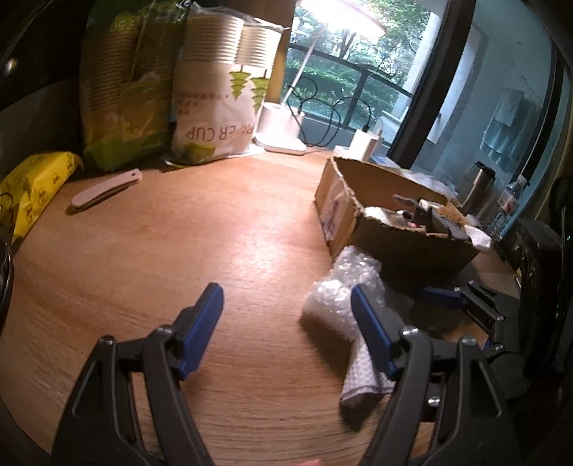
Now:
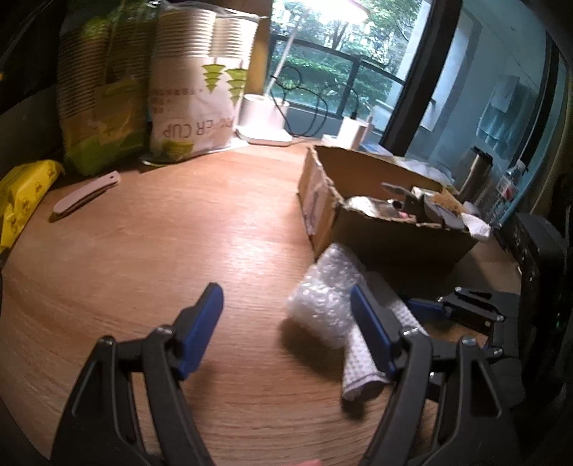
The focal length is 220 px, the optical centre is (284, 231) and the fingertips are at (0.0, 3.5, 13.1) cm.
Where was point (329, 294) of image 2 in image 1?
[345, 294]
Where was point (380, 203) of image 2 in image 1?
[391, 214]
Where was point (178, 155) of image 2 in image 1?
[199, 158]
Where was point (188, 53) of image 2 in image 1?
[217, 59]
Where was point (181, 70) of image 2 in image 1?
[208, 75]
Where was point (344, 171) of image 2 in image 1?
[360, 183]
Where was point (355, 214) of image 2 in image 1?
[374, 222]
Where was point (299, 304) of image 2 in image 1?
[319, 304]
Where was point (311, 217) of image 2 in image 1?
[329, 224]
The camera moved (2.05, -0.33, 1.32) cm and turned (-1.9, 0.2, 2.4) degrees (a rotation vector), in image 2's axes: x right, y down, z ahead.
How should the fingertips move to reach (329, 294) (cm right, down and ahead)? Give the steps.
In image 1: (345, 294)
Lens distortion: too large to triangulate
Depth by eye: about 14.4 cm
Right of the camera: about 3.1 cm
Down from the camera: about 4.3 cm
From the fingertips = (right, down, depth) - fingertips = (3.1, 4.3, 14.4) - (0.0, 3.5, 13.1) = (3.1, 0.8, 1.3) cm
If I closed now, would that point be between the fingertips? maybe
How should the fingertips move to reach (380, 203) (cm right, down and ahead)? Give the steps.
In image 1: (391, 214)
Lens distortion: small
Without the rotation = (391, 214) rotated by (1.9, -0.2, -2.4) degrees = (389, 202)
Shift in x = 389 - 380 = 9 px, too small to triangulate
Depth by eye: about 23.9 cm
Right of the camera: about 11.2 cm
Down from the camera: about -3.2 cm
From the fingertips = (right, down, depth) - fingertips = (11.2, -3.2, 23.9) - (0.0, 3.5, 13.1) = (11.2, -6.7, 10.8) cm
If I closed now, would that point be between the fingertips? no
